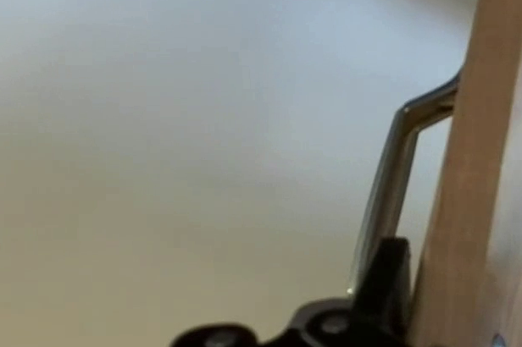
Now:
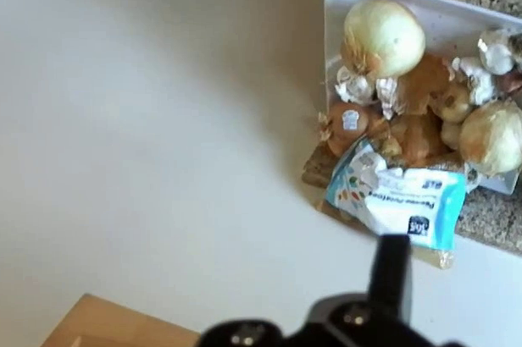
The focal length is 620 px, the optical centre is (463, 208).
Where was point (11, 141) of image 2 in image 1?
[296, 103]
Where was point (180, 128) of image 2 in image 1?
[421, 59]
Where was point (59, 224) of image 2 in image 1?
[365, 166]
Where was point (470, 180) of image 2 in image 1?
out of view
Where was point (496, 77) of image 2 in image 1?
out of view
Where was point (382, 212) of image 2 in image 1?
out of view
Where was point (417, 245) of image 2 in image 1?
out of view
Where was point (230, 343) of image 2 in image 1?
on the gripper
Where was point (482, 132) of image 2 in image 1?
out of view
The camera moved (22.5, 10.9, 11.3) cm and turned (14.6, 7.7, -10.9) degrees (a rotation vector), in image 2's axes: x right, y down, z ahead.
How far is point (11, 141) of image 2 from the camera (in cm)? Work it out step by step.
In image 1: (296, 103)
Lens distortion: small
Corrected for the turn = (296, 103) rotated by (-14.6, -7.7, 10.9) degrees = (215, 222)
Parallax in x = 215 - 11 = 204 px
Pixels from centre = 215 - 463 = -248 px
Depth = (focal length · move right - pixels from centre · move ahead) / parallax = (620 · 22.5 - (-248) · 11.3) / 204 = (13950 - (-2802.4)) / 204 = 16752.4 / 204 = 82.1 cm
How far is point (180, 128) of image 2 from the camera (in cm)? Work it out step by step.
In image 1: (421, 59)
Lens distortion: small
Corrected for the turn = (421, 59) rotated by (-14.6, -7.7, 10.9) degrees = (352, 205)
Parallax in x = 352 - 180 = 172 px
Pixels from centre = 352 - 463 = -111 px
Depth = (focal length · move right - pixels from centre · move ahead) / parallax = (620 · 22.5 - (-111) · 11.3) / 172 = (13950 - (-1254.3)) / 172 = 15204.3 / 172 = 88.4 cm
